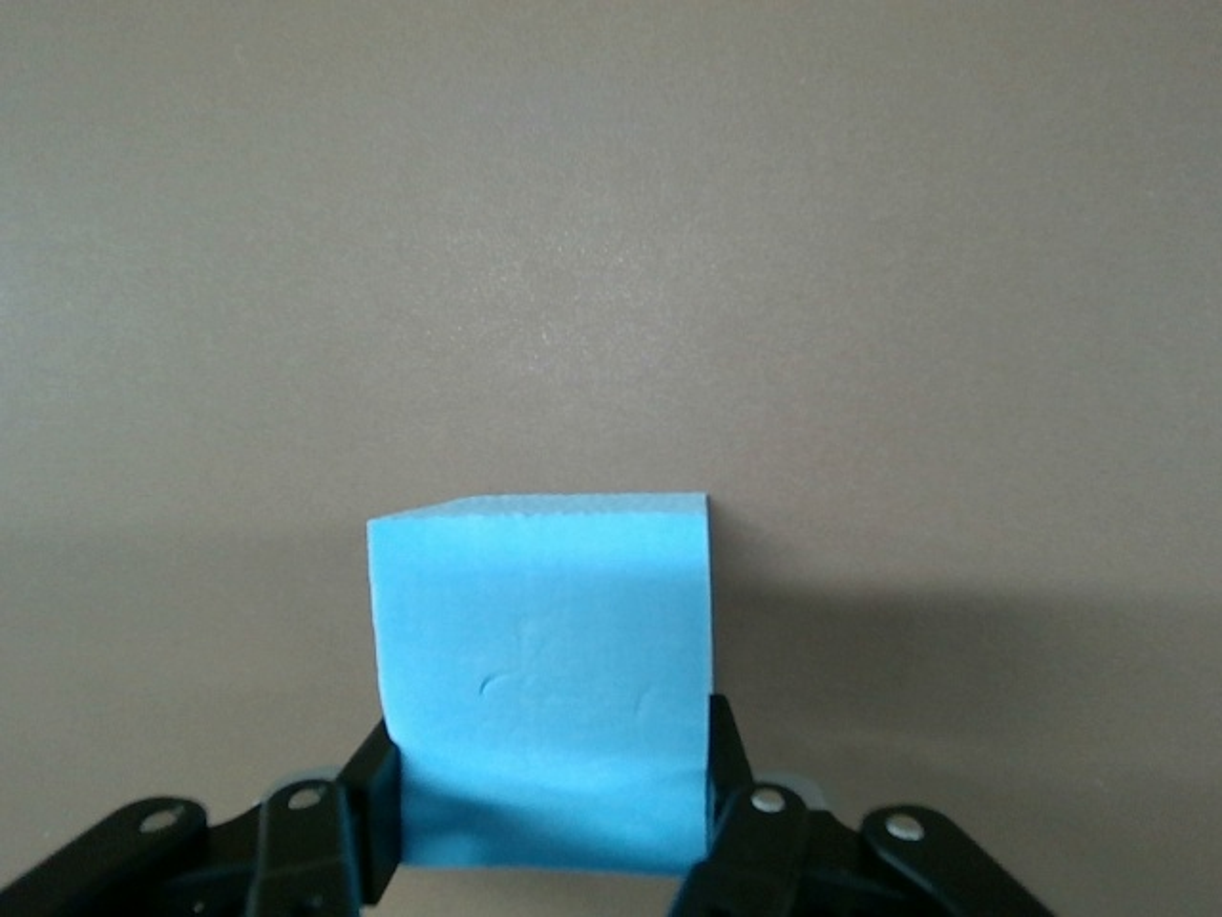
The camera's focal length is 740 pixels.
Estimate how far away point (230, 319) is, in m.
0.199
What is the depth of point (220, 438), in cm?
20.0
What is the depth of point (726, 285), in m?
0.181
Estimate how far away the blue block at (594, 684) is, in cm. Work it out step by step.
Physical size ≈ 5.7 cm
Edges: (380, 687), (710, 683)
Apparent size = sqrt((710 - 380)^2 + (687 - 683)^2) = 330 px
Depth = focal length * physical size / apparent size = 740 * 5.7 / 330 = 12.8 cm
